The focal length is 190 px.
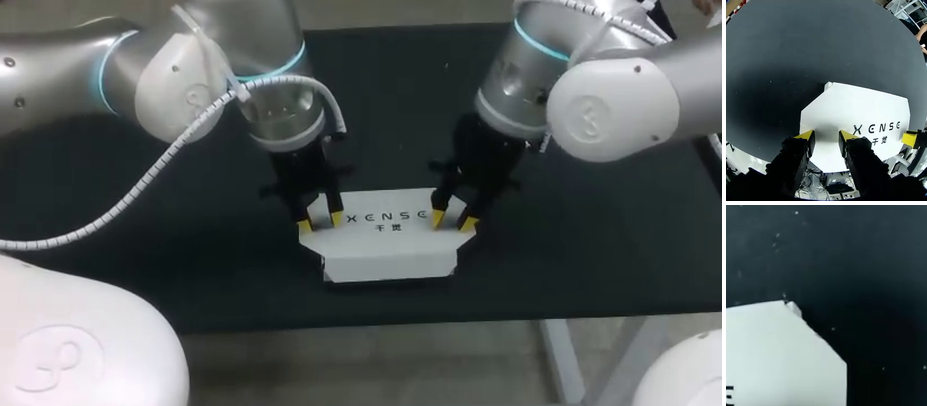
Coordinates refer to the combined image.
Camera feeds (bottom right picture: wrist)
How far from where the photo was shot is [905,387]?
140 millimetres

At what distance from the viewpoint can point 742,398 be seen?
0.329 feet

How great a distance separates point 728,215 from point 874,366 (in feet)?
0.722

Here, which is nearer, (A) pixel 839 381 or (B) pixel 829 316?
(A) pixel 839 381

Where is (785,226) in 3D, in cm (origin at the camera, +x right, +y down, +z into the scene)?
(-3.5, -8.1, 17.4)

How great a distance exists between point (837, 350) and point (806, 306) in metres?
0.044

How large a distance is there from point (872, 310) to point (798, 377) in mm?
84

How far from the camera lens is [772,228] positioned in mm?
174

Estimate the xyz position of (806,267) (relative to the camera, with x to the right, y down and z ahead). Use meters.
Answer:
(-0.016, -0.034, 0.163)

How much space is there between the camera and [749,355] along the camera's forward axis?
0.108 meters

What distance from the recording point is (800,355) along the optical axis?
0.108 m

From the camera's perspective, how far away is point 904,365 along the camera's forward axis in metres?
0.144

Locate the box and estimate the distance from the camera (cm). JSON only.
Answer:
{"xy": [732, 363], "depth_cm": 10.7}

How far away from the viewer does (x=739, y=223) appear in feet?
0.587

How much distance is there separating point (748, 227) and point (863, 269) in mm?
122

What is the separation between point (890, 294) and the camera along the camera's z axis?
0.156 m

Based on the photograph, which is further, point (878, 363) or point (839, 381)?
point (878, 363)

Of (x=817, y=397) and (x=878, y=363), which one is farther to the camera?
(x=878, y=363)
